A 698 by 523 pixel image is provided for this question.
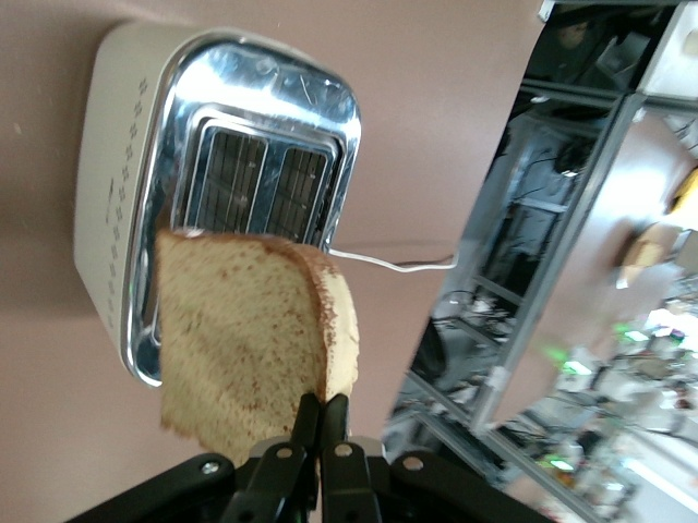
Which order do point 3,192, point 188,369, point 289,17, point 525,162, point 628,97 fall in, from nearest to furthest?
point 188,369
point 3,192
point 289,17
point 628,97
point 525,162

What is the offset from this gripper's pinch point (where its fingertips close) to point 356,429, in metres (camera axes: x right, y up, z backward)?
(0.020, -0.284, -0.704)

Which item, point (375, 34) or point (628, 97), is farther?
point (628, 97)

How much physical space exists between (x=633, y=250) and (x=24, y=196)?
6.489 feet

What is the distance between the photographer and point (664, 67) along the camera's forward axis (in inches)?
45.73

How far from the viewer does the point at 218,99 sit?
238 mm

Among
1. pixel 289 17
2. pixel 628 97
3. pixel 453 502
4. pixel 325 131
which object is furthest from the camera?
pixel 628 97

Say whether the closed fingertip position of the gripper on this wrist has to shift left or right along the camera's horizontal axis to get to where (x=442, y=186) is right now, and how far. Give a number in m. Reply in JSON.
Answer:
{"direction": "right", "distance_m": 0.162}

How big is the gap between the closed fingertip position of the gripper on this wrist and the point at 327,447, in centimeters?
4.7

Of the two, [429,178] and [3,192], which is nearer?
[3,192]

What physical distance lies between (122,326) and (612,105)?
1.404 metres

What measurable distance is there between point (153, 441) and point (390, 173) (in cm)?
48.5

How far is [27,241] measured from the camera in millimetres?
360

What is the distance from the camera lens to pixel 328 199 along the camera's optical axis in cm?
32.7

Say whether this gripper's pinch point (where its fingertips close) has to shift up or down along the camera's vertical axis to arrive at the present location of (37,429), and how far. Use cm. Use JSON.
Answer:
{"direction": "down", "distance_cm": 11.4}

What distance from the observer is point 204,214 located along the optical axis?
273mm

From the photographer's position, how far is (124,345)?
0.269 meters

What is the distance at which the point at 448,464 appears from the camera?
110mm

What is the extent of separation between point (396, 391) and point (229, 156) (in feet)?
2.462

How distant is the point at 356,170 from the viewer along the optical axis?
0.570 metres

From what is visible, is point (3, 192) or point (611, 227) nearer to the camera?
point (3, 192)

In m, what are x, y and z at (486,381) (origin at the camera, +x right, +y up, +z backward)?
(0.471, -0.413, -1.463)

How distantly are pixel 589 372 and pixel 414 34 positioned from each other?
1.745 m

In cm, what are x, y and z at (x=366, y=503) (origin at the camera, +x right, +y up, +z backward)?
(0.3, -5.1, -8.8)

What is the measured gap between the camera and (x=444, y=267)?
796 millimetres

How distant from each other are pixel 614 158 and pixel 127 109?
51.57 inches

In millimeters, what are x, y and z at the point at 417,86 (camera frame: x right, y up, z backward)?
(90, 242, -575)
